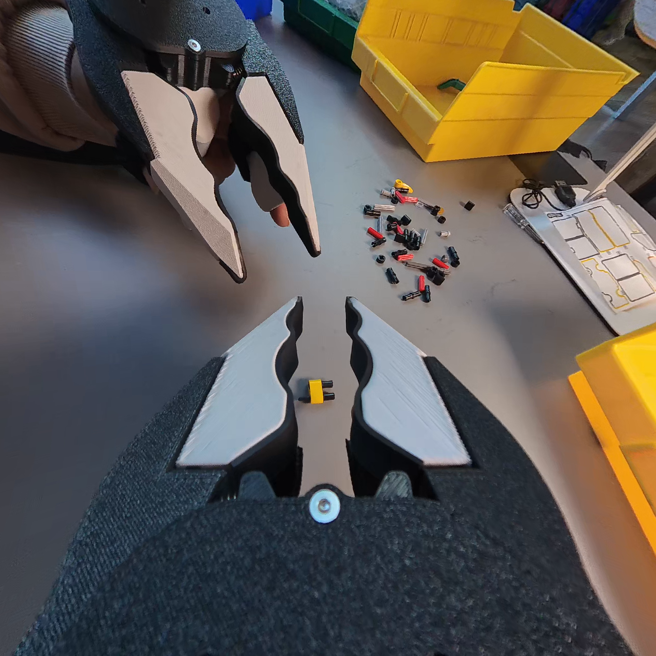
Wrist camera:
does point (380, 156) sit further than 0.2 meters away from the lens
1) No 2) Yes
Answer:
2)
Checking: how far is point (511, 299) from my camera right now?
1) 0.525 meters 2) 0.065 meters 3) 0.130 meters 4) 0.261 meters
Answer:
4)
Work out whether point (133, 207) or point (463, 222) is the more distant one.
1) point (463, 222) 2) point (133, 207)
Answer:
1)
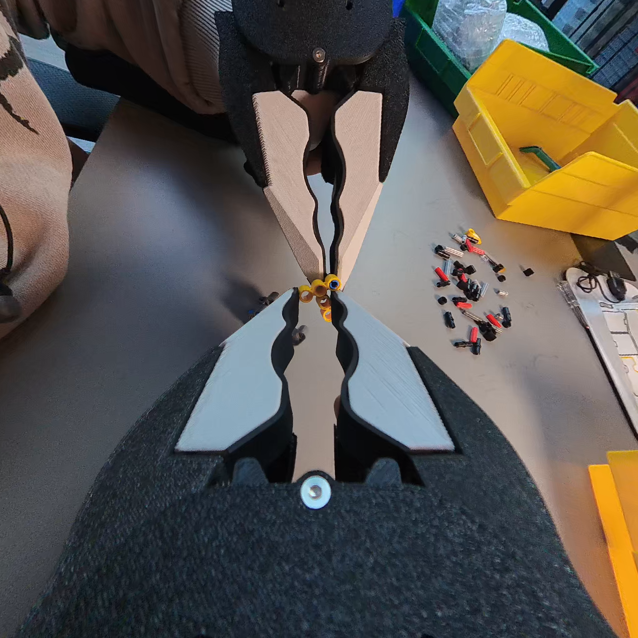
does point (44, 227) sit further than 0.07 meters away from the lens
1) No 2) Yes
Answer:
2)
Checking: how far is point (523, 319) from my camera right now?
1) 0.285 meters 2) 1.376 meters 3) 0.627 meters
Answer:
1)
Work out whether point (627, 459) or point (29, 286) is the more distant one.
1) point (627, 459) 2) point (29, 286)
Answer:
1)
